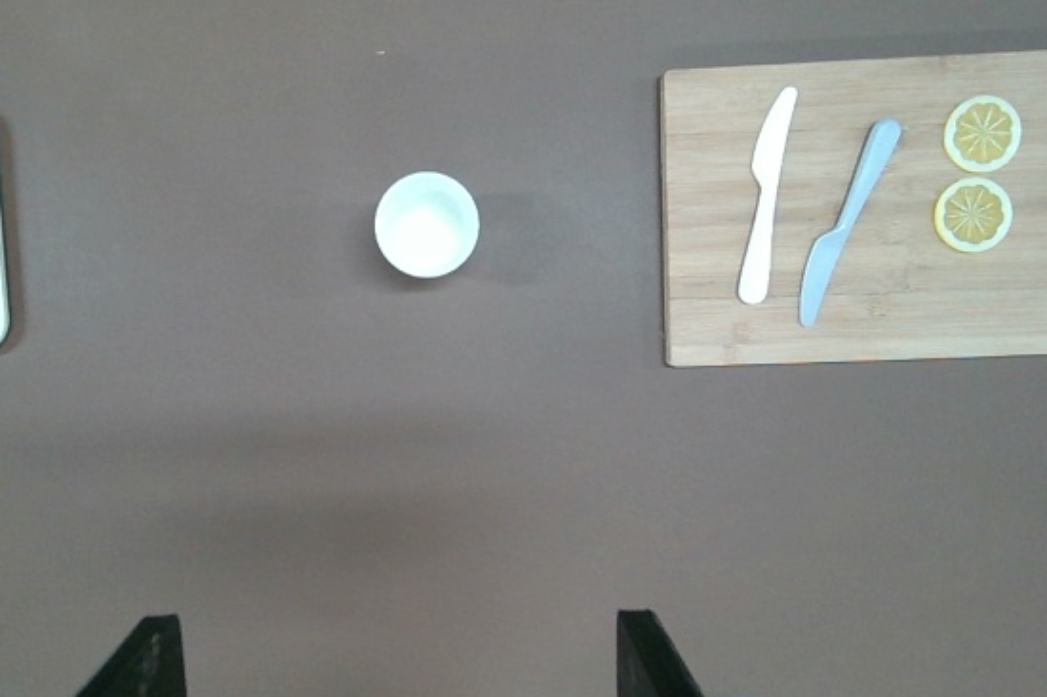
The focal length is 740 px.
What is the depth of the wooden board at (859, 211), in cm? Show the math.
True size ≈ 23.6 cm
Edge pixels: (855, 61), (864, 358)
Size in the image = sqrt((864 - 855)^2 + (358 - 61)^2) = 297 px
Depth = focal length * true size / size in the image = 740 * 23.6 / 297 = 58.8 cm
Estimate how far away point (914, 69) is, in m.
0.575
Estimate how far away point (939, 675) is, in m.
0.622
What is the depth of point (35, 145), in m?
0.630
